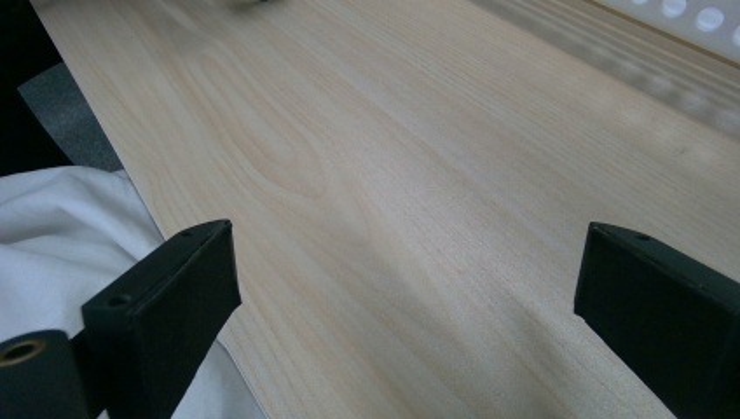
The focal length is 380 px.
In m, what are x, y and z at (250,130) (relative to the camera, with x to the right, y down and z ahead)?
(-0.057, -0.039, 0.184)

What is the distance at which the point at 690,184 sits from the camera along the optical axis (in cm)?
13.7

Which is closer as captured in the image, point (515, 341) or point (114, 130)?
point (515, 341)

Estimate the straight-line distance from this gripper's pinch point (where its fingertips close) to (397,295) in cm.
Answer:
3.3

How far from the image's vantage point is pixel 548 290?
129 mm

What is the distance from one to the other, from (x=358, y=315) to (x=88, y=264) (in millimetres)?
147

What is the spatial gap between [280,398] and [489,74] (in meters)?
0.161

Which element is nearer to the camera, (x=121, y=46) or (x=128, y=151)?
(x=128, y=151)

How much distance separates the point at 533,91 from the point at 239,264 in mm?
146

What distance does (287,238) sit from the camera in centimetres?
15.4

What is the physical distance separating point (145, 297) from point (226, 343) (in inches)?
3.45

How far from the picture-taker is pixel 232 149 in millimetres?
181

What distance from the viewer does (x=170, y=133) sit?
0.194 metres

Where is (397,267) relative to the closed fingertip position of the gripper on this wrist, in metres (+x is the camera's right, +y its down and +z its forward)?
(0.002, 0.013, 0.029)

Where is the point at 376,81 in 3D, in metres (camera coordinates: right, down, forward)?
(0.004, -0.063, 0.185)

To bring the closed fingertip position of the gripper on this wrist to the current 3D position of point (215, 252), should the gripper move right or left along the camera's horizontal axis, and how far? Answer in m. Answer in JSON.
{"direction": "left", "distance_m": 0.043}

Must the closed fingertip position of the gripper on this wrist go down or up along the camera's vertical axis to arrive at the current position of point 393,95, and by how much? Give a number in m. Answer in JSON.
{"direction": "up", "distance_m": 0.063}

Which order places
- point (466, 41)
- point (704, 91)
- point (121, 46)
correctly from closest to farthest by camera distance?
point (704, 91) → point (466, 41) → point (121, 46)

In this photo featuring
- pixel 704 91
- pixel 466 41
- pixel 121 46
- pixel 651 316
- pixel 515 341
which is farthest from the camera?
pixel 121 46

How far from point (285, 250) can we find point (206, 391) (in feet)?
0.189

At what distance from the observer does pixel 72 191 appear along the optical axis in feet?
0.718

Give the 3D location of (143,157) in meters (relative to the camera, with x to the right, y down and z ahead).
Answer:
(-0.113, -0.026, 0.189)

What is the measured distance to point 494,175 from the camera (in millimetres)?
151

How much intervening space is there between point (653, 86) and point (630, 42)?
26mm

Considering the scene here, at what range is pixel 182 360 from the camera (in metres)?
0.071

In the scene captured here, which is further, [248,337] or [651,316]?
[248,337]

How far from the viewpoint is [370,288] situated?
13.9 centimetres
